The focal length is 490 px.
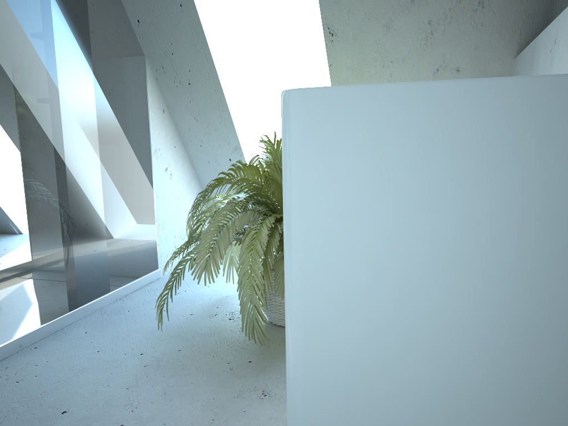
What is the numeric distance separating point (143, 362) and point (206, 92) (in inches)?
67.1

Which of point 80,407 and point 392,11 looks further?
point 392,11

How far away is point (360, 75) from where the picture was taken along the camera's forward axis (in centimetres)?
269

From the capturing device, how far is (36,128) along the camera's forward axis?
84.5 inches

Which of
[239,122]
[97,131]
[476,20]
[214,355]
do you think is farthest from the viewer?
[239,122]

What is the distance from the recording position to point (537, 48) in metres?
1.85

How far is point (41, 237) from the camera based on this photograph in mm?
2188

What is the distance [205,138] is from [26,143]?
1334 millimetres

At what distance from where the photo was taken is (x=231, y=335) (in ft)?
7.20

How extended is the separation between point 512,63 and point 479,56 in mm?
166

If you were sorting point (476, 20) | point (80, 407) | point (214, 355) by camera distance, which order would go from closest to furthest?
point (80, 407) → point (214, 355) → point (476, 20)

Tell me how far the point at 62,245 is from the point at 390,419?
2390 mm

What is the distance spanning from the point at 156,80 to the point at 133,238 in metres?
0.98

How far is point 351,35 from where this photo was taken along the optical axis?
2536 millimetres

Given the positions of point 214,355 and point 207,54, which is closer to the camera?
point 214,355

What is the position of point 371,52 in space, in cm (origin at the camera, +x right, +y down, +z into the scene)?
(46, -84, 258)

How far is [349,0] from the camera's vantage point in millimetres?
2412

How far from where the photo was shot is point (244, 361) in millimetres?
1936

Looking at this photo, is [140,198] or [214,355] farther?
[140,198]

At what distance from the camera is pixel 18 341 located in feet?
6.80

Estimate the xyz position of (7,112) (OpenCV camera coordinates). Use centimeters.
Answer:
(-112, -41, 200)

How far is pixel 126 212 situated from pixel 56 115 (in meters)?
0.71

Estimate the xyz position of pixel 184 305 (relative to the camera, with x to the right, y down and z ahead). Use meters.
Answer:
(-0.52, 0.49, 2.61)
